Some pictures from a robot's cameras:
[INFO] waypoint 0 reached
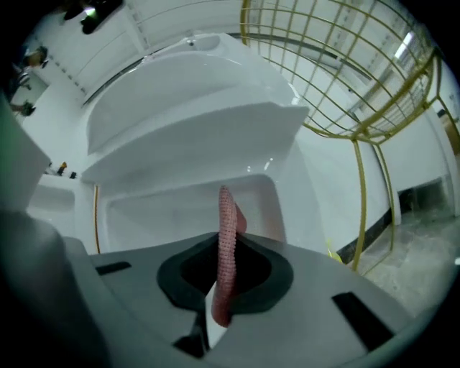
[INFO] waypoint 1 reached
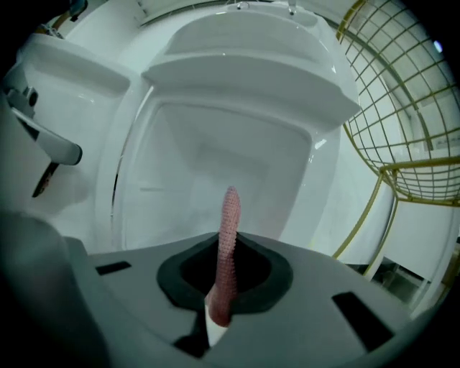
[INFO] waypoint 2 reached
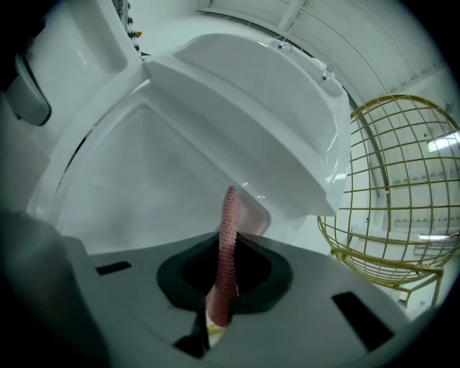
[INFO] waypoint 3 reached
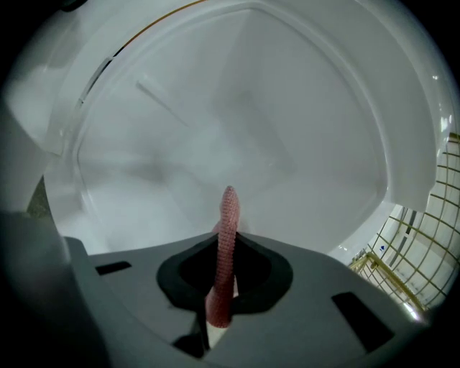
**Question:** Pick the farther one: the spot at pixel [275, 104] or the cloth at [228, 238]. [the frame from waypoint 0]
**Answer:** It's the cloth at [228, 238].

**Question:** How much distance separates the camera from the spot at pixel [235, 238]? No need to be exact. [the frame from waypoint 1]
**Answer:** It's 0.08 m away.

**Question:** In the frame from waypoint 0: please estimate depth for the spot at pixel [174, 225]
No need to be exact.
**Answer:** I'd estimate 0.25 m.

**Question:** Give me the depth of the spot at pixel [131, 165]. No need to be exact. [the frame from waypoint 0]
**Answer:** Estimated at 0.09 m.

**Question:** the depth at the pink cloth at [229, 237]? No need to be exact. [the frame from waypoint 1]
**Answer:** It's roughly 0.08 m from the lens.

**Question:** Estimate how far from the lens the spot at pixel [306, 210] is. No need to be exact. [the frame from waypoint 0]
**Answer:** Approximately 0.08 m.

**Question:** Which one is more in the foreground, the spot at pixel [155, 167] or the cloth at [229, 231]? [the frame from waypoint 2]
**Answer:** Should be the cloth at [229, 231].

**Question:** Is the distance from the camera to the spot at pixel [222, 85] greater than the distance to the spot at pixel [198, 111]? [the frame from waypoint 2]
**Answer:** no

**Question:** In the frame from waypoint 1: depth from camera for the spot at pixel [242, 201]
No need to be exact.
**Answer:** It's roughly 0.27 m from the lens.

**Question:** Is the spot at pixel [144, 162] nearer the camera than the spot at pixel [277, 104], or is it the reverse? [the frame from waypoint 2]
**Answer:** It's the spot at pixel [277, 104].

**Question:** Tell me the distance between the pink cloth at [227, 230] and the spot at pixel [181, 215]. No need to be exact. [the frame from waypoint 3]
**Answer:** They're about 0.19 m apart.

